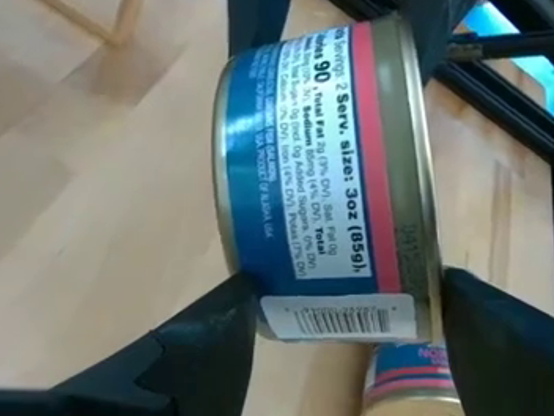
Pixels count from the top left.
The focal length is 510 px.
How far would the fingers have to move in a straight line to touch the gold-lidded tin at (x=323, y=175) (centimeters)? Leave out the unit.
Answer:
2.7
